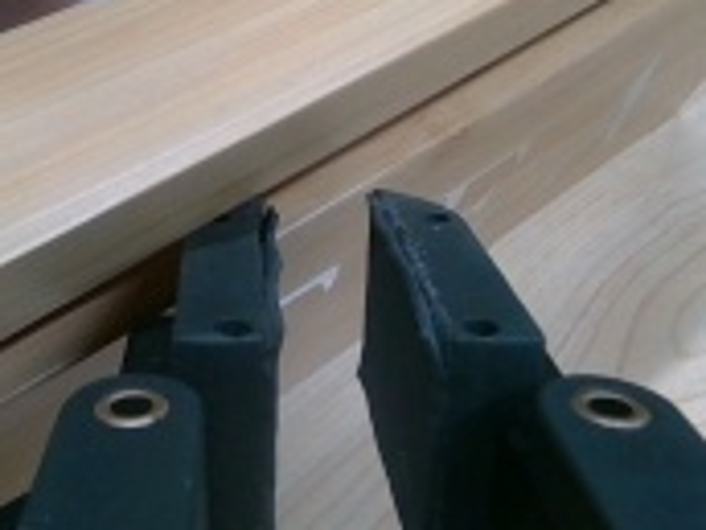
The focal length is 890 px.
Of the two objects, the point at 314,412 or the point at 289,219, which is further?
the point at 314,412

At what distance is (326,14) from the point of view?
9.1 centimetres

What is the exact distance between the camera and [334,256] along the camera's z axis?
12.3 cm

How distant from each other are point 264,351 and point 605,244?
16.6 centimetres

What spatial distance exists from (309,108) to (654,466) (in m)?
0.042

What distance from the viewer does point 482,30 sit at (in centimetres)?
10.0

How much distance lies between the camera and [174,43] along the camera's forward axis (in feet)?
0.277

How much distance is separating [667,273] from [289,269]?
0.141m

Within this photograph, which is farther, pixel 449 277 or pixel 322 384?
pixel 322 384

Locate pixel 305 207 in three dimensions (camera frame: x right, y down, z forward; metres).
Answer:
(-0.006, -0.006, 0.099)

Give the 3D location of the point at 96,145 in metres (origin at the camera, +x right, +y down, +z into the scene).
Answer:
(-0.023, -0.010, 0.076)

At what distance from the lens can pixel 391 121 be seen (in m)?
0.108

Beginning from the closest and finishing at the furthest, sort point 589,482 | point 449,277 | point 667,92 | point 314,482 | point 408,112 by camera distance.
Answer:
point 589,482, point 449,277, point 408,112, point 314,482, point 667,92

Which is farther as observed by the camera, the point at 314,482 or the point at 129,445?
the point at 314,482

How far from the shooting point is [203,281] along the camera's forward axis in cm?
8.0

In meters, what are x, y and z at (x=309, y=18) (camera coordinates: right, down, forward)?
(-0.005, -0.025, 0.090)

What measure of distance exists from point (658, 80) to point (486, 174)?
0.070 meters

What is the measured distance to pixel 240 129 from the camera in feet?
0.263

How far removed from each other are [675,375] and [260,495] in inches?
5.97

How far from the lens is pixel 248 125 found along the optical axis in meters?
0.081

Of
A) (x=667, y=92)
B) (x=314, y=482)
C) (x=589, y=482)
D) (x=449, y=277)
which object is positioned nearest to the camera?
(x=589, y=482)

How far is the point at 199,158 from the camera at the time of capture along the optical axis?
77mm
